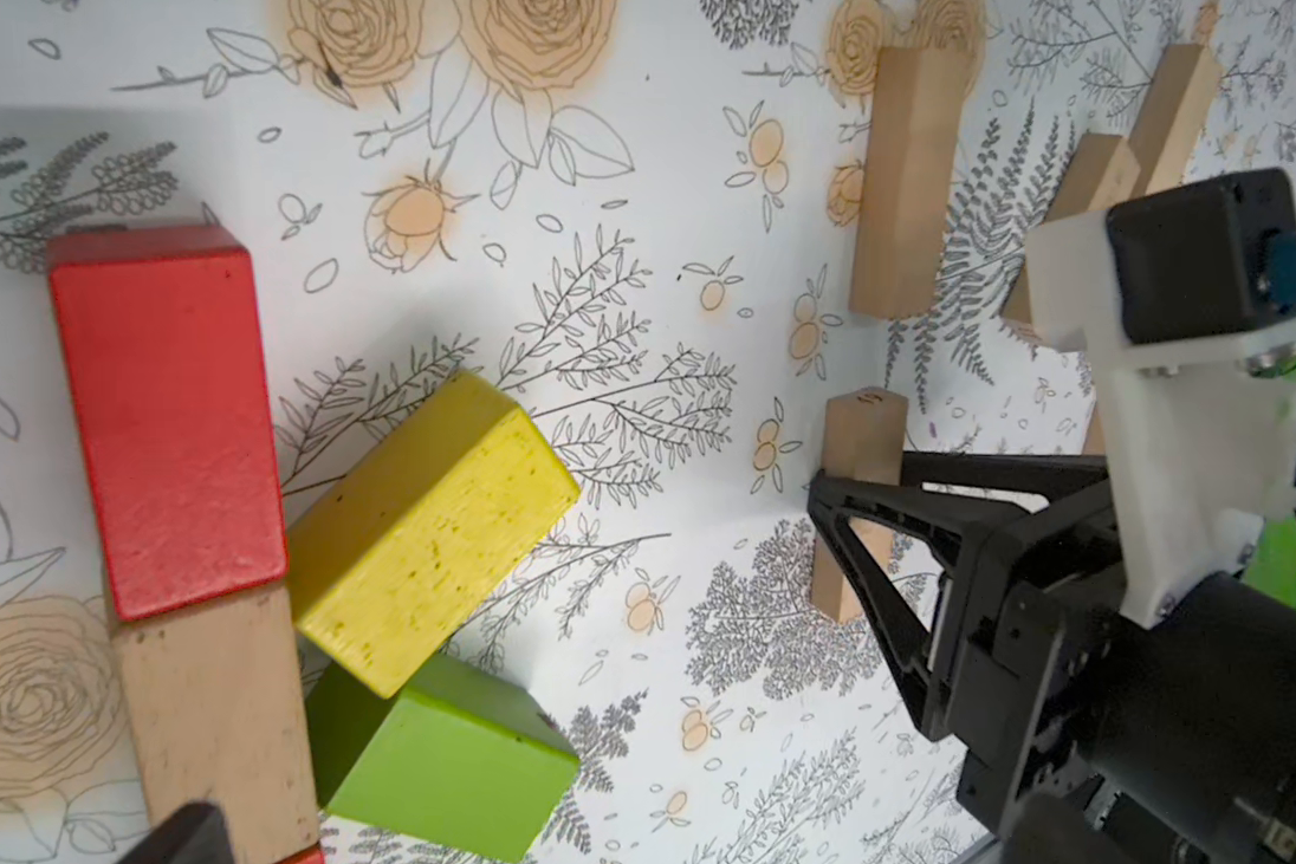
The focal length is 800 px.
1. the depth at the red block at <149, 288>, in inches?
~4.9 inches
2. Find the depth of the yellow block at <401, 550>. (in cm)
~15.9 centimeters
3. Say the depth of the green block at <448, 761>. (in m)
~0.181 meters
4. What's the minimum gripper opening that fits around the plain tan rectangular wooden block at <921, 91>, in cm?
~2.7 centimeters
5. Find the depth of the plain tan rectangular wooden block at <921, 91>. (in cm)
~23.1 centimeters
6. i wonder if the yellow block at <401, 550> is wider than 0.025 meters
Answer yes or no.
Yes
